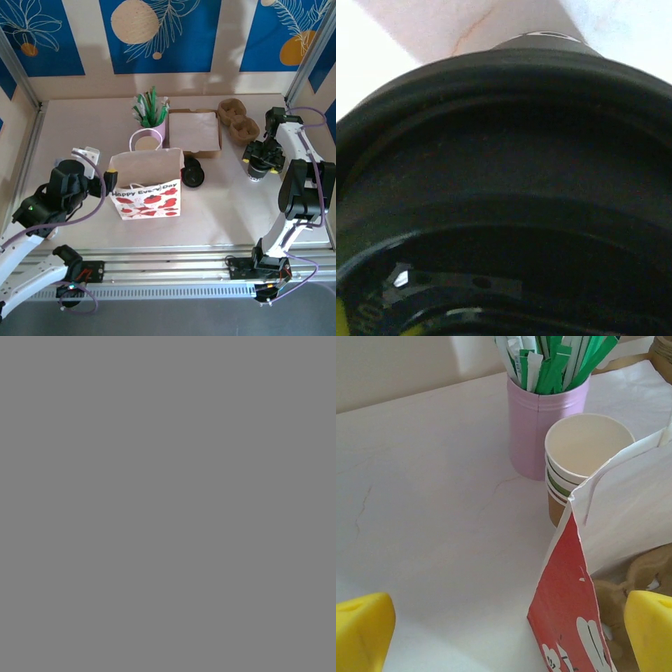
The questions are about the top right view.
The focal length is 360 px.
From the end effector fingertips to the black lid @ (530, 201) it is 5.7 centimeters.
